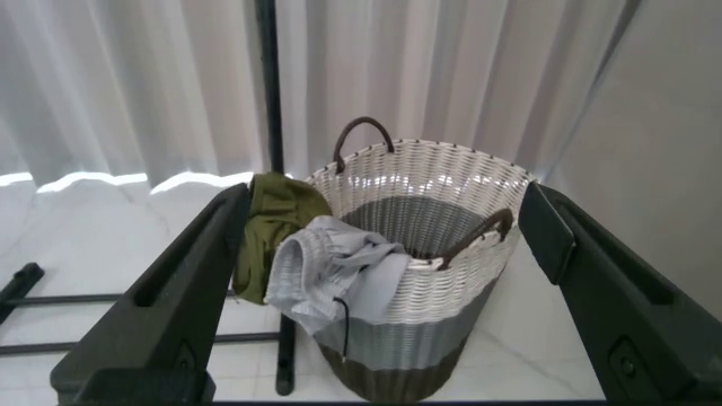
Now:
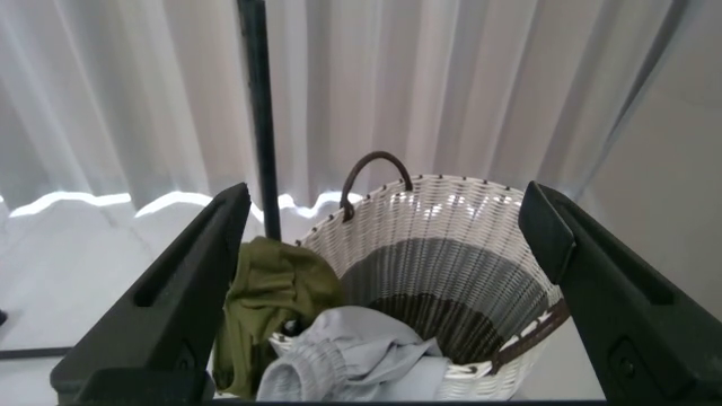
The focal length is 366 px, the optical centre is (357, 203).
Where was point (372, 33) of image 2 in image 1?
[364, 27]
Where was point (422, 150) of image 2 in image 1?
[410, 134]
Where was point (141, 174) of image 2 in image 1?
[157, 157]
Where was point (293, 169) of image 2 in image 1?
[294, 151]
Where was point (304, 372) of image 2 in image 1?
[304, 243]
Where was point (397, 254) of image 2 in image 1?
[383, 209]
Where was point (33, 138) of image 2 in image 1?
[60, 122]
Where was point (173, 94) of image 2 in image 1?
[186, 82]
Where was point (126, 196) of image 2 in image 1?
[143, 176]
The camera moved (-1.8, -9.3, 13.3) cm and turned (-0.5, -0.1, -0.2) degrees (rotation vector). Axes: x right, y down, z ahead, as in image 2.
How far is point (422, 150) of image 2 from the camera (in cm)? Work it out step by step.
In image 1: (410, 134)
Lens distortion: small
Without the rotation = (410, 134) rotated by (0.5, 0.1, 0.2) degrees = (411, 131)
Shift in y = 131 - 150 = -19 px
Pixels from centre = 131 - 203 = -72 px
Depth = (focal length × move down - pixels from centre × move ahead) / shift = (366 × (-9.3) - (-72) × 13.3) / (-19) = (-3403.8 - (-957.6)) / (-19) = -2446.2 / (-19) = 128.7 cm
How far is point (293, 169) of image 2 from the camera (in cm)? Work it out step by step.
In image 1: (294, 151)
Lens distortion: small
Without the rotation = (294, 151) rotated by (0.5, 0.1, 0.2) degrees = (295, 148)
Shift in y = 148 - 169 = -21 px
Pixels from centre = 148 - 203 = -55 px
Depth = (focal length × move down - pixels from centre × move ahead) / shift = (366 × (-9.3) - (-55) × 13.3) / (-21) = (-3403.8 - (-731.5)) / (-21) = -2672.3 / (-21) = 127.3 cm
